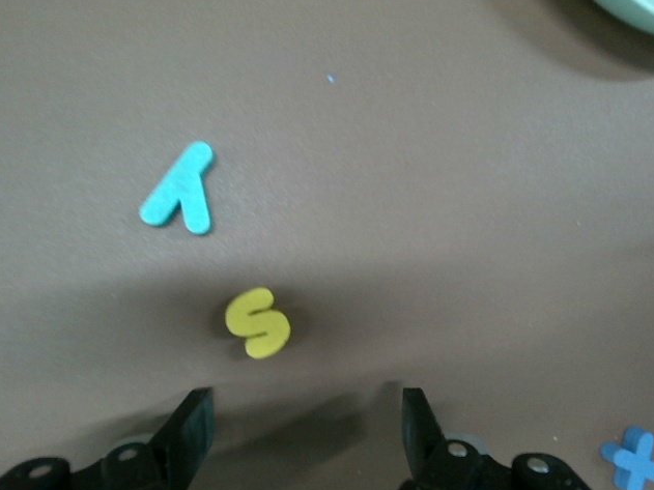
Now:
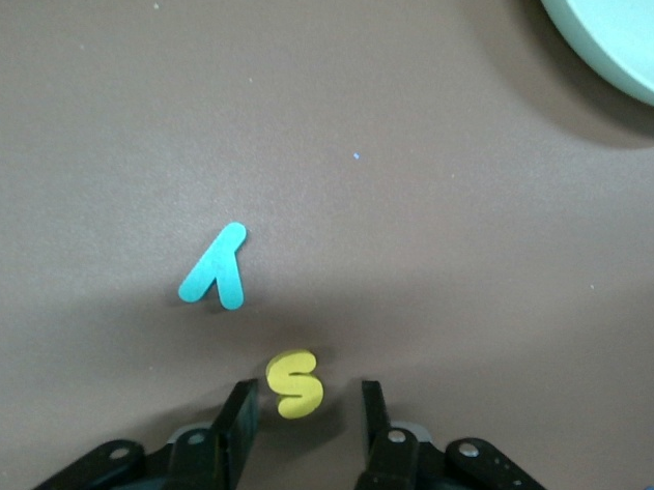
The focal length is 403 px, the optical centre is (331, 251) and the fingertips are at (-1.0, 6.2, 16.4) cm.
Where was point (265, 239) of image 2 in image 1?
[233, 163]
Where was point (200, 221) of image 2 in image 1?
[162, 140]
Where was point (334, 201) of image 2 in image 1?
[308, 128]
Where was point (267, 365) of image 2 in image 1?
[226, 309]
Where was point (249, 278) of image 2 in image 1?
[216, 202]
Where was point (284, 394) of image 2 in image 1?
[249, 336]
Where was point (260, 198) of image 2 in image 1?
[228, 120]
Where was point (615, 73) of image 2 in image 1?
out of view
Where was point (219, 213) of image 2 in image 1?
[182, 134]
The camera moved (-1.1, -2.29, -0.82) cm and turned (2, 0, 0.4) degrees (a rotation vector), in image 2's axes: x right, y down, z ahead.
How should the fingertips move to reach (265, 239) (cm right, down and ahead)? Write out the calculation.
Same point in image 1: (233, 163)
Lens distortion: small
With the camera's turn undone = (233, 163) rotated by (-2, 0, -0.4) degrees = (233, 178)
Disparity in y = 178 - 239 = -61 px
Pixels from centre = 178 - 251 = -73 px
Depth = (focal length × move down - pixels from centre × move ahead) / disparity = (403 × (-2.29) - (-73) × (-0.82)) / (-61) = (-922.87 - 59.86) / (-61) = -982.73 / (-61) = 16.1 cm
Right of the camera = (x - centre x) × depth / focal length = (265 - 331) × 16.1 / 403 = -2.6 cm
Down from the camera = (y - centre y) × depth / focal length = (239 - 251) × 16.1 / 403 = -0.5 cm
Offset = (right, down, depth) - fingertips = (-2.6, -0.5, 16.1) - (-1.0, 6.2, 16.4) = (-1.6, -6.7, -0.3) cm
Between the fingers? no
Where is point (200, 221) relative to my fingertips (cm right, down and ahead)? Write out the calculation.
Same point in image 1: (162, 140)
Lens distortion: small
With the camera's turn undone = (162, 140) rotated by (-2, 0, -0.4) degrees = (163, 156)
Disparity in y = 156 - 221 = -65 px
Pixels from centre = 156 - 251 = -95 px
Depth = (focal length × move down - pixels from centre × move ahead) / disparity = (403 × (-2.29) - (-95) × (-0.82)) / (-65) = (-922.87 - 77.9) / (-65) = -1000.77 / (-65) = 15.4 cm
Right of the camera = (x - centre x) × depth / focal length = (200 - 331) × 15.4 / 403 = -5.0 cm
Down from the camera = (y - centre y) × depth / focal length = (221 - 251) × 15.4 / 403 = -1.1 cm
Offset = (right, down, depth) - fingertips = (-5.0, -1.1, 15.4) - (-1.0, 6.2, 16.4) = (-4.0, -7.3, -1.0) cm
Between the fingers? no
